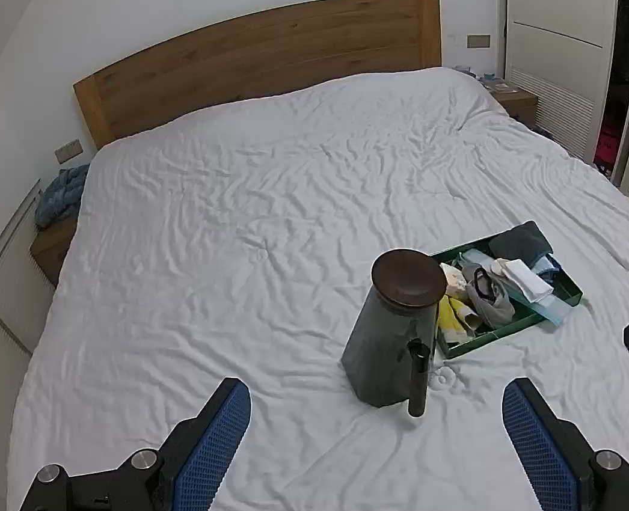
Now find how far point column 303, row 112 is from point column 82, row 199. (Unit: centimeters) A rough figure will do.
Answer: The distance is about 91 centimeters.
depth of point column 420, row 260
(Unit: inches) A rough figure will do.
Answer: Estimated at 17 inches.
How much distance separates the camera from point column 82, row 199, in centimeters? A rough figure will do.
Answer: 120 centimeters.
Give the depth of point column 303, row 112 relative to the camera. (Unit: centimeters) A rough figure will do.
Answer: That's 131 centimeters.
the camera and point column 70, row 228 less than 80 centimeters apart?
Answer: nope
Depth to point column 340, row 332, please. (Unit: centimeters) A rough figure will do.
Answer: 63 centimeters.
